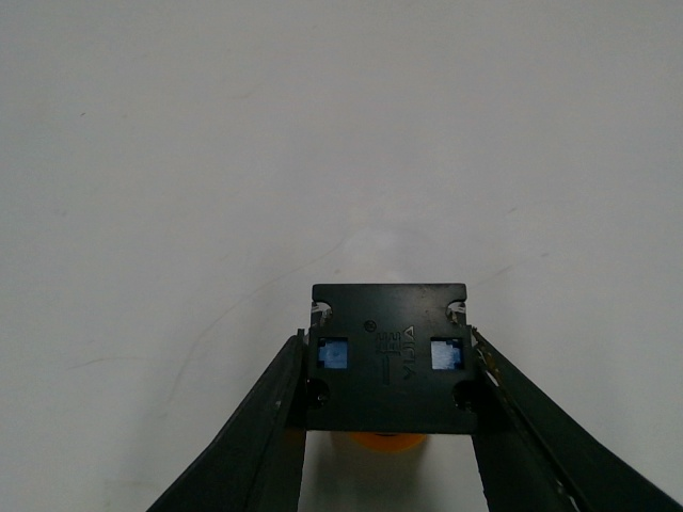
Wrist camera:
Checking pixel (393, 173) against pixel (306, 92), the one with less depth is pixel (393, 173).
Of pixel (423, 175) and pixel (319, 60), the one with the larger depth is pixel (319, 60).
Straight-line distance, pixel (429, 133) to pixel (306, 92): 8.4 centimetres.
